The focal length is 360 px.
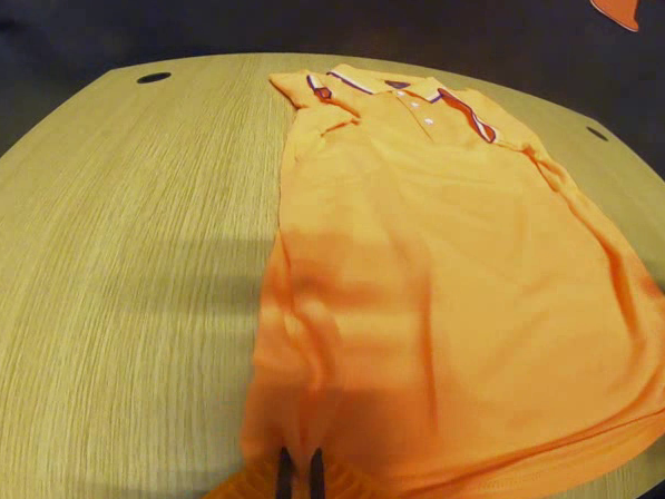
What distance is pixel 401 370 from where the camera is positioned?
16.2 cm

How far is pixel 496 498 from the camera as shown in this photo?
118 mm

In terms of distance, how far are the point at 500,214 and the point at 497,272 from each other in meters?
0.071

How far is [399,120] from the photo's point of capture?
1.165 ft

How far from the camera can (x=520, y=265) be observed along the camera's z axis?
22.5 centimetres

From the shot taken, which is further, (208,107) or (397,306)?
(208,107)

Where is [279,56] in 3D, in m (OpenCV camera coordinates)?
(-0.081, -0.391, 0.536)

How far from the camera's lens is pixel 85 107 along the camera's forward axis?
0.375 m

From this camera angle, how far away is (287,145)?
29.5cm

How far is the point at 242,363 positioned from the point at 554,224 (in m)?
0.273

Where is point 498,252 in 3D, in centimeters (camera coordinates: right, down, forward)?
(11.5, -0.2, 23.0)

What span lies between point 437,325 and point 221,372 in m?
0.115

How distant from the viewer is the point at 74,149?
0.946 ft

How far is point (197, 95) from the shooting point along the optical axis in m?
0.385

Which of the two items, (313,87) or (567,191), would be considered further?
(313,87)

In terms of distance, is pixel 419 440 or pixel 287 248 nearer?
pixel 419 440

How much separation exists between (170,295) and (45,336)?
0.084m
